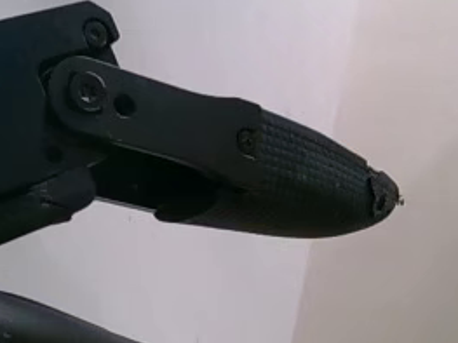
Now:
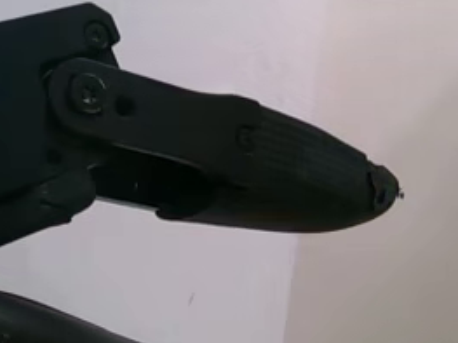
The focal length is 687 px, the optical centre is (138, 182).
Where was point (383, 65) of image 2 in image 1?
[407, 110]
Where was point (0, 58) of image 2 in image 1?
on the gripper
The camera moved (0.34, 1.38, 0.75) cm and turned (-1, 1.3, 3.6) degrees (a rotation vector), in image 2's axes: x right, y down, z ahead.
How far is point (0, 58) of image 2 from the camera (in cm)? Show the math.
Same point in image 1: it moves with the camera, so can't triangulate
Estimated depth ≈ 8.6 cm
